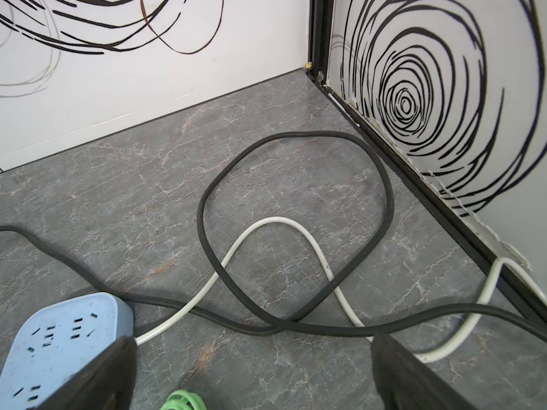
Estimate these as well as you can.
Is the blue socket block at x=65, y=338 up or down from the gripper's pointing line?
It's down in the gripper's frame.
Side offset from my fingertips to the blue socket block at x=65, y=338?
It's 163 mm to the left.
